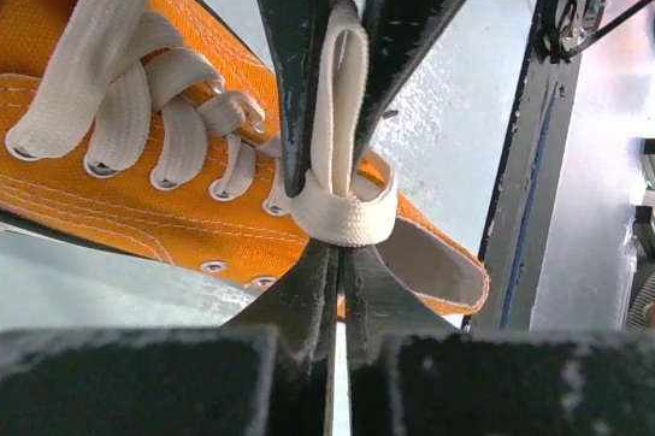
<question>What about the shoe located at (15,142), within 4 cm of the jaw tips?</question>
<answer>nope</answer>
